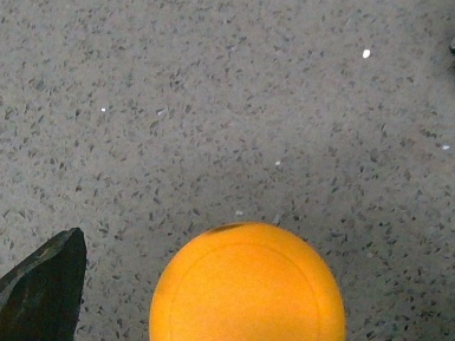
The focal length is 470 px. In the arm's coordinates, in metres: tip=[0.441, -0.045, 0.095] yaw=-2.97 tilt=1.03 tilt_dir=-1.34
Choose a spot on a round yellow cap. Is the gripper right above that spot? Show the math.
Round yellow cap: pixel (246, 320)
Where the gripper would land: (270, 239)
Offset right in the image ≈ -0.005 m
Offset up in the image ≈ -0.017 m
Image right, in the arm's axes = (cos(yaw), sin(yaw)) = (cos(-2.97), sin(-2.97)) = (-0.985, -0.171)
Image up, in the arm's axes = (-sin(yaw), cos(yaw)) = (0.171, -0.985)
Move = offset right * image right + offset up * image up = -0.005 * (-0.985, -0.171) + (-0.017) * (0.171, -0.985) = (0.002, 0.018) m
New position = tip + move = (0.441, -0.045) + (0.002, 0.018) = (0.443, -0.027) m
Distance to move = sqrt(0.002^2 + 0.018^2) = 0.018 m
Lined up (within 0.02 m)? 0.018 < 0.02, so yes
